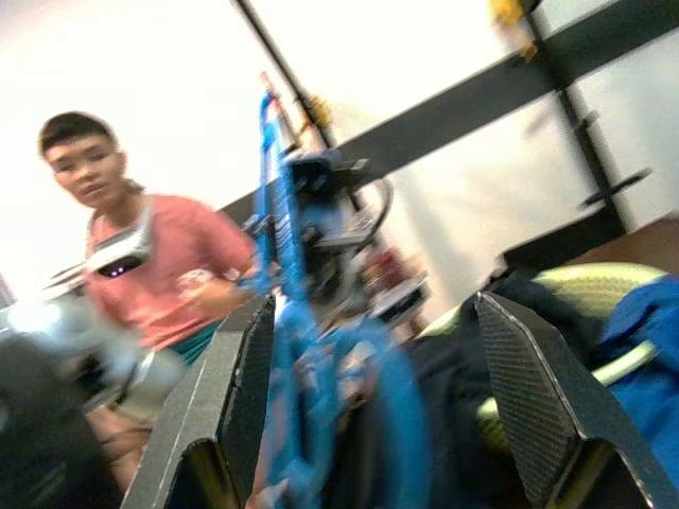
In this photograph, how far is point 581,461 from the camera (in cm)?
6.7

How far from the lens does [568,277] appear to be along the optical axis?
0.538 metres

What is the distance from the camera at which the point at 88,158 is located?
95.5 centimetres

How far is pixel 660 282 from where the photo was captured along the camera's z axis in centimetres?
38.3

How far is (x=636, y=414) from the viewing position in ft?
0.954

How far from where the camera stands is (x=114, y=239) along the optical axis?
1.019m

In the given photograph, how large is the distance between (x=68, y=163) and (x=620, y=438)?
44.31 inches

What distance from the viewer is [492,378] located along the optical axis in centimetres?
10.6

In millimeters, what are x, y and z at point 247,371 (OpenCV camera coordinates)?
(-17, 23, 80)

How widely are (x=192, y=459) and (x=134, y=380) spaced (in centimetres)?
36.2

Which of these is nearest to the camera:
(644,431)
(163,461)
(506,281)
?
(163,461)

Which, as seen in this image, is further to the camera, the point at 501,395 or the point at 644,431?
the point at 644,431

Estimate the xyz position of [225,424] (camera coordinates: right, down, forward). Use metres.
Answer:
(-0.018, 0.029, 0.069)

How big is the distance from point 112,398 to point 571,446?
15.53 inches

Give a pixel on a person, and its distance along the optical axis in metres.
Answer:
[159, 265], 1.042 metres

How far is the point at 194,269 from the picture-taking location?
1070 mm

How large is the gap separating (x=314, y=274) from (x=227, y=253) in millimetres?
830

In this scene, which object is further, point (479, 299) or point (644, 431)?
point (644, 431)
